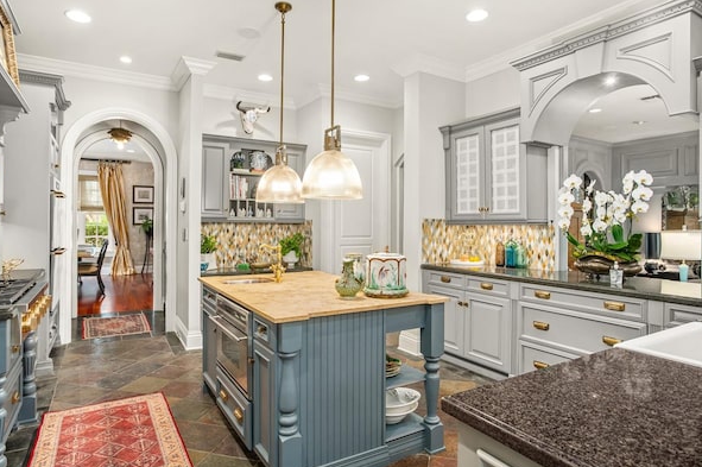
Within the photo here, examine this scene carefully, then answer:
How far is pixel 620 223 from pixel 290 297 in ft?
8.26

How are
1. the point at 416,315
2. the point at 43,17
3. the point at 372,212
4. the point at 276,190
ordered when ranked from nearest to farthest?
1. the point at 416,315
2. the point at 276,190
3. the point at 43,17
4. the point at 372,212

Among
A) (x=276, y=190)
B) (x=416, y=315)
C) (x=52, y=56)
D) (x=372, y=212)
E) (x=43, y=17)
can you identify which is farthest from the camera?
(x=372, y=212)

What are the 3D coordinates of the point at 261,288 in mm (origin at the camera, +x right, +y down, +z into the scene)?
(-589, 361, 3003)

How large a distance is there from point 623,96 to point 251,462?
461 cm

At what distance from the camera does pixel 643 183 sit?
3.15 meters

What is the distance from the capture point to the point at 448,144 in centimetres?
463

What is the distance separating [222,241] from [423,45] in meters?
3.26

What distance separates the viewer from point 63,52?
14.6ft

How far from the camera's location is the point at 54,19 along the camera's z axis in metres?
3.74

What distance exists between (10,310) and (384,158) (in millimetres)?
4727

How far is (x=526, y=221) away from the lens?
157 inches

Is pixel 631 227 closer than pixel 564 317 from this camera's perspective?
No

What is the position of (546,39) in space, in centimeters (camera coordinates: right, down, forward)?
(170, -168, 394)

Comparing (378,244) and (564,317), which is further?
(378,244)

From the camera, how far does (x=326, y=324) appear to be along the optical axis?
2.30m

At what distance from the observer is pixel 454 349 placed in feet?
13.9

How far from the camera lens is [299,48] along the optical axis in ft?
14.2

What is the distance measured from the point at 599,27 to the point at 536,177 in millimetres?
1238

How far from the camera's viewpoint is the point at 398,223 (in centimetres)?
628

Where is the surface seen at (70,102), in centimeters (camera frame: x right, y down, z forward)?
(-272, -127, 439)

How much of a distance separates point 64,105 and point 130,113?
81 centimetres
